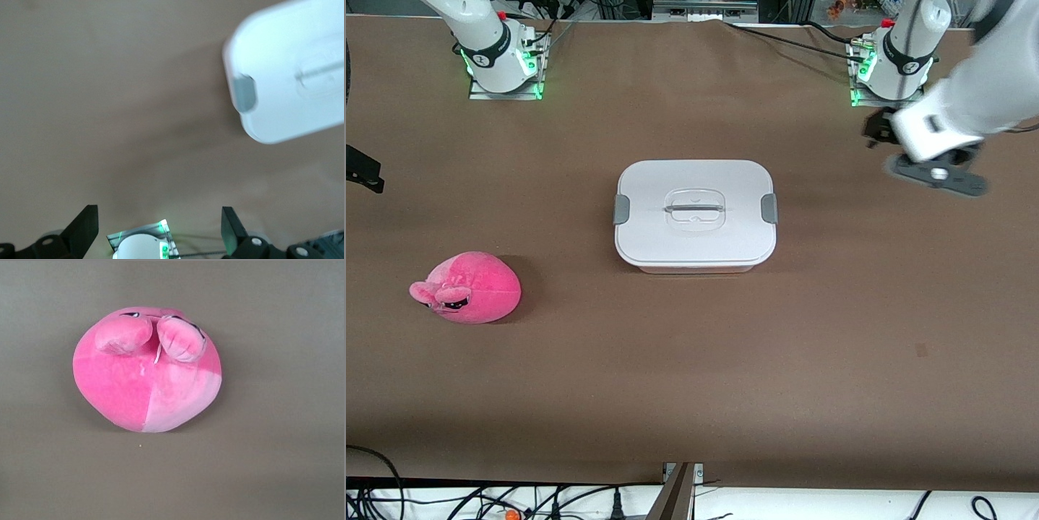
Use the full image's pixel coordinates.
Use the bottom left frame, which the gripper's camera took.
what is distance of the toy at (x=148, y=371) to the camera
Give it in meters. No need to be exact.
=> About 0.41 m.
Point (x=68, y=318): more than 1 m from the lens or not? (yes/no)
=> no
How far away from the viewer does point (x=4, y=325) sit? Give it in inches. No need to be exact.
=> The camera is 22 in from point (x=4, y=325).
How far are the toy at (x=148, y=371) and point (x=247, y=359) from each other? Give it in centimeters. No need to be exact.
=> Somewhere around 20 cm.
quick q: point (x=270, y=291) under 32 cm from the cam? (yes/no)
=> no
